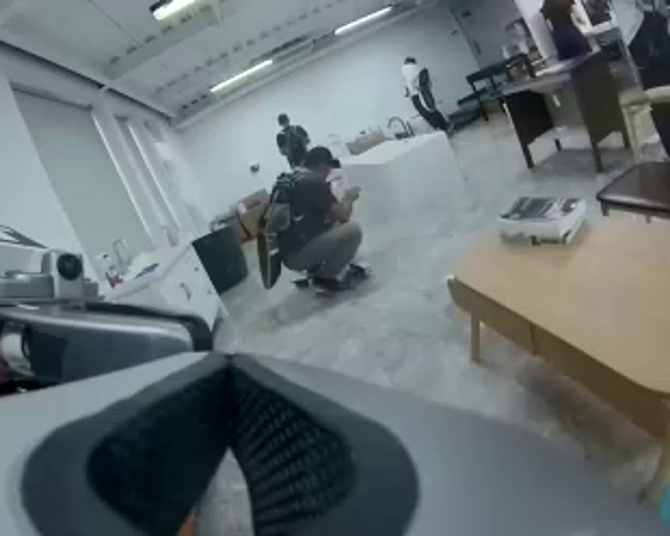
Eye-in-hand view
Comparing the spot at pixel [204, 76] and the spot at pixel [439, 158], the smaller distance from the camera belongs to the spot at pixel [439, 158].
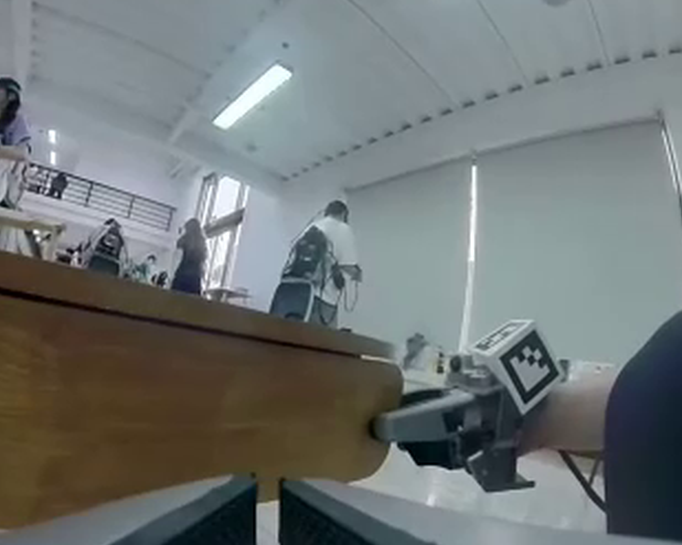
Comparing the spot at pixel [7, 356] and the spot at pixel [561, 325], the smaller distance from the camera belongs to the spot at pixel [7, 356].
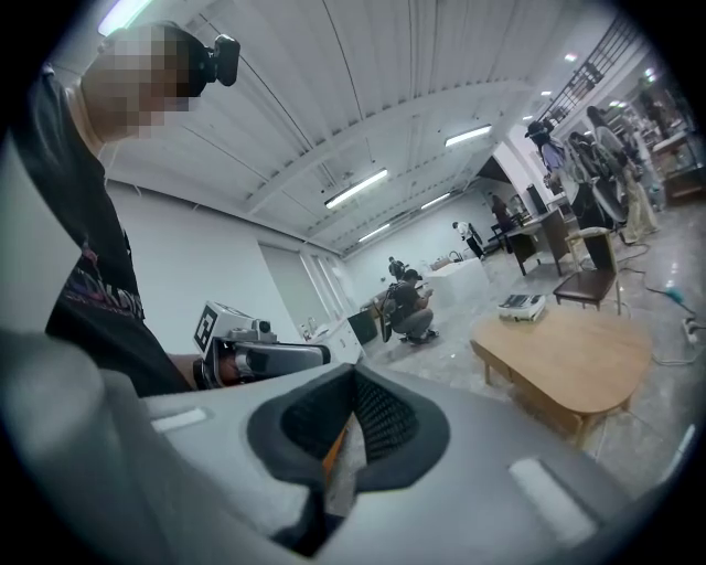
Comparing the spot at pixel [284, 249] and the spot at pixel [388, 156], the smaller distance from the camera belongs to the spot at pixel [388, 156].
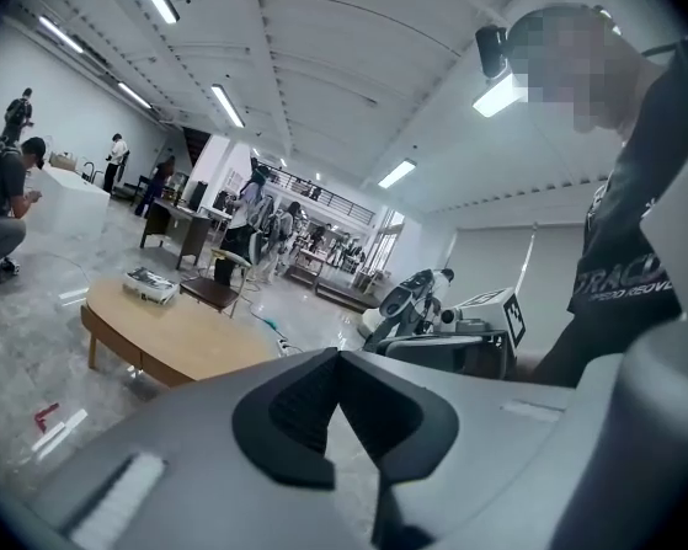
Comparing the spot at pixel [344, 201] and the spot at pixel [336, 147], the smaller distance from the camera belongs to the spot at pixel [336, 147].
